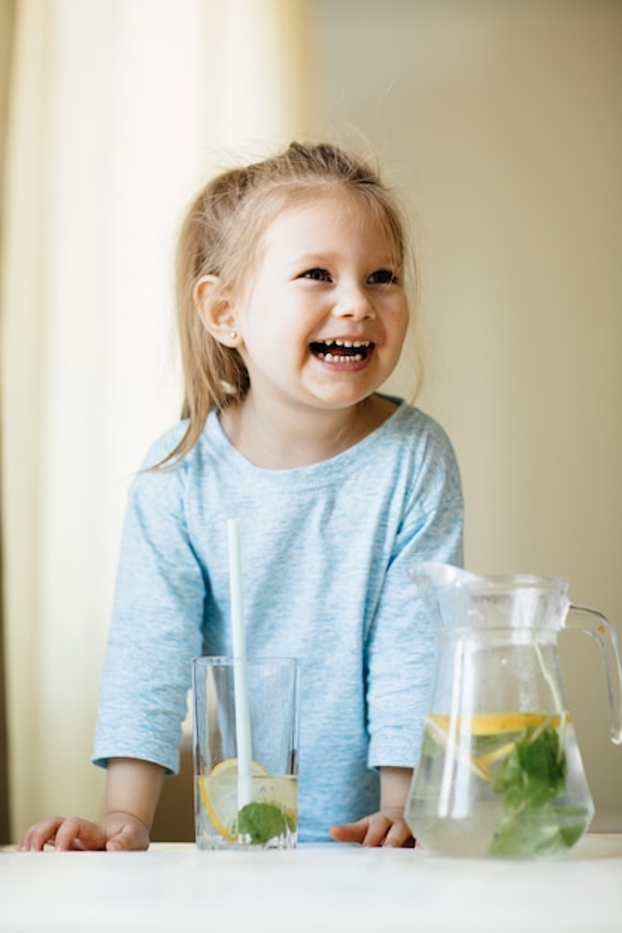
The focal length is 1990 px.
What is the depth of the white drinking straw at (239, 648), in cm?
140.0
